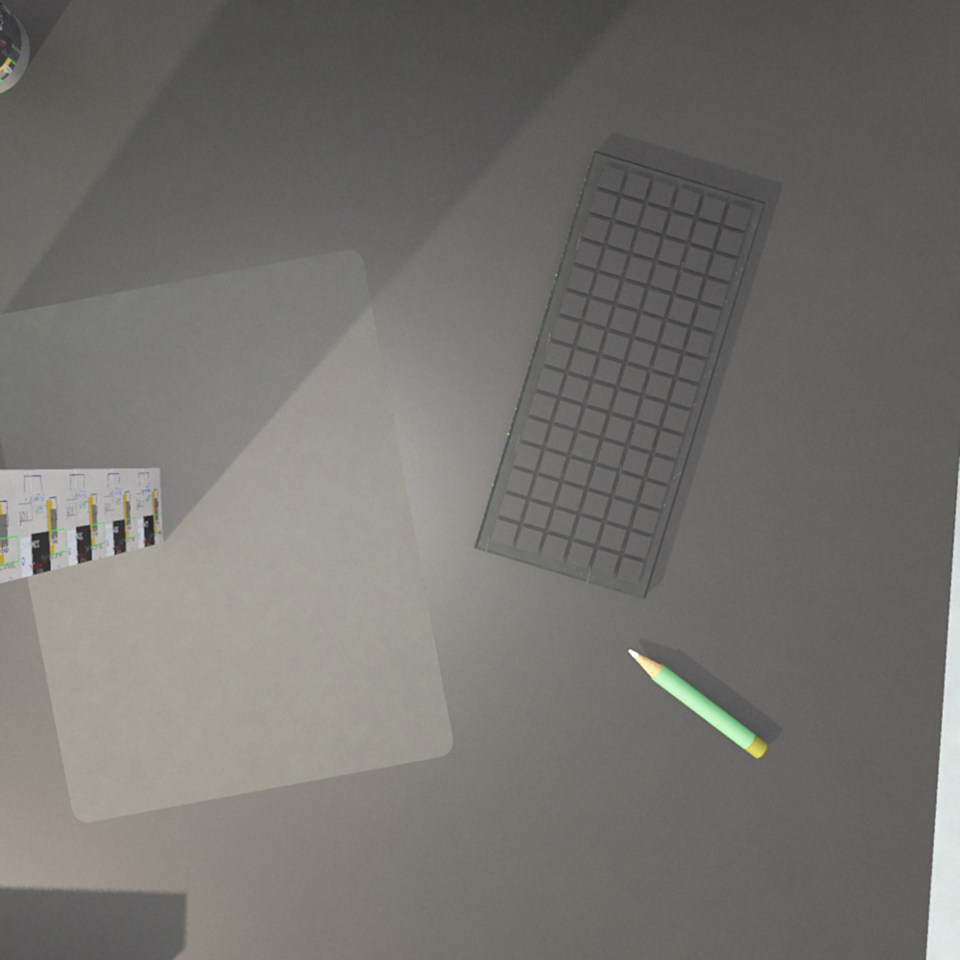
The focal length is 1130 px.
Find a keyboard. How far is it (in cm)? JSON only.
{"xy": [619, 374], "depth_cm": 81.5}
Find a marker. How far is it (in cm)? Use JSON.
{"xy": [703, 706], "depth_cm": 82.0}
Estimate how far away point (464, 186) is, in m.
0.827
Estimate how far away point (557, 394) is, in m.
0.813
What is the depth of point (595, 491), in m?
0.817
